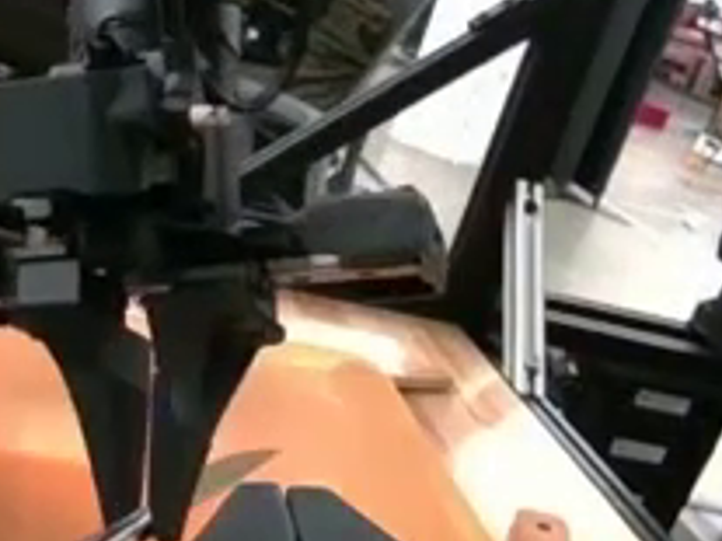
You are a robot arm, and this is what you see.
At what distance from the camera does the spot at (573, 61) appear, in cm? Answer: I'd say 83.6 cm.
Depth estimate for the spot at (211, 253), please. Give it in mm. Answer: Approximately 331 mm.
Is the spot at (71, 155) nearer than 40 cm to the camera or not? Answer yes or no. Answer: Yes.
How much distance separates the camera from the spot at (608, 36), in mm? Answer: Approximately 829 mm.
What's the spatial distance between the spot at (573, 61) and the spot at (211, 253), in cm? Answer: Looks like 55.6 cm.
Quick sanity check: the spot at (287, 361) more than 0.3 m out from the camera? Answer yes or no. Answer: Yes.
